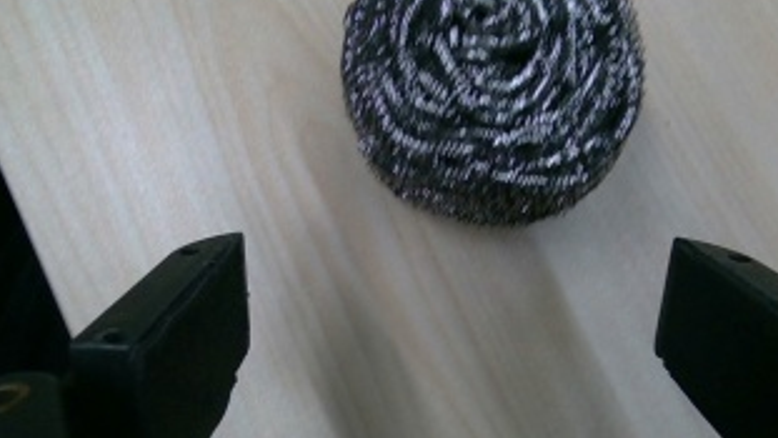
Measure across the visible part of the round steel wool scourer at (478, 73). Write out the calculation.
True size ~ 5.3 cm
Edges: (343, 73), (641, 73)
Size in pixels = 641 - 343 = 298 px
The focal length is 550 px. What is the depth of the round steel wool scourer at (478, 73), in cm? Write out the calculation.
Distance from the camera = focal length * true size / size in pixels = 550 * 5.3 / 298 = 9.8 cm
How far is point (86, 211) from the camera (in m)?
0.130
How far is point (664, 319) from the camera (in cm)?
9.1
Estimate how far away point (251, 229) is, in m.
0.130
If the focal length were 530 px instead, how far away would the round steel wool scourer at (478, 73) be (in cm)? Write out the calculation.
Distance from the camera = focal length * true size / size in pixels = 530 * 5.3 / 298 = 9.4 cm
